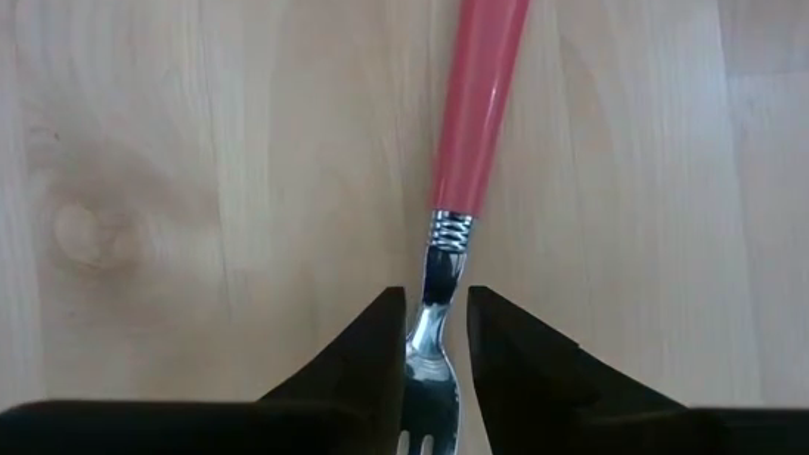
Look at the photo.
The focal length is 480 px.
vertical gripper-frame offset to the pink-handled fork at <467, 144>?
Answer: Up by 33 millimeters.
Which way, and how far, should the hand shift sideways to be centered on the pink-handled fork at <467, 144>?
Answer: Right by 9 millimeters.
I need the approach-axis distance from the fingertips to the pink-handled fork at <467, 144>.
Answer: 20 millimeters.
